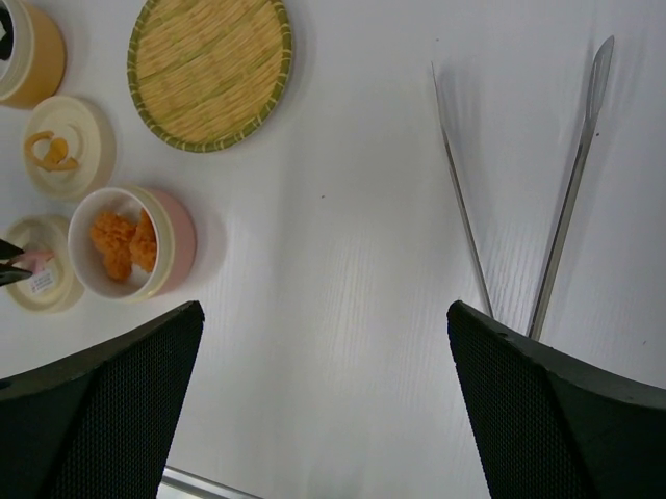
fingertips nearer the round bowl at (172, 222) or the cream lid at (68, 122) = The round bowl.
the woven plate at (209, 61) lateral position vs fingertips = Left 11.7 cm.
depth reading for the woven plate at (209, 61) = 39.9 cm.
